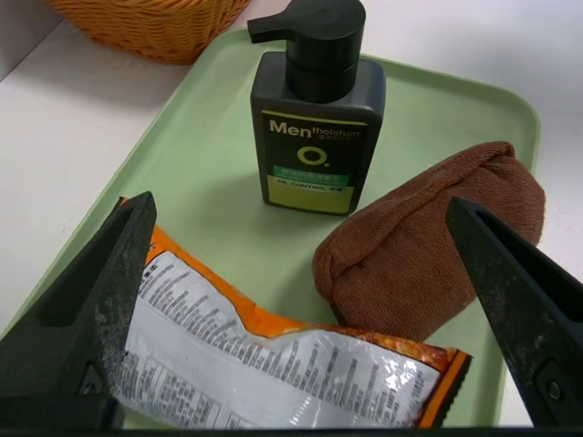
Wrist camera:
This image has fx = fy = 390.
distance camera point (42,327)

Point (42,327) sits about 7.1 centimeters away.

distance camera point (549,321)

Point (549,321) sits about 8.0 centimeters away.

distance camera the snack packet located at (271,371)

The snack packet located at (271,371) sits about 16.3 centimeters away.

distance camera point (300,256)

Point (300,256) sits about 25.1 centimeters away.

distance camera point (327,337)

Point (327,337) sits about 17.4 centimeters away.

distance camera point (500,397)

Point (500,397) sits about 21.2 centimeters away.

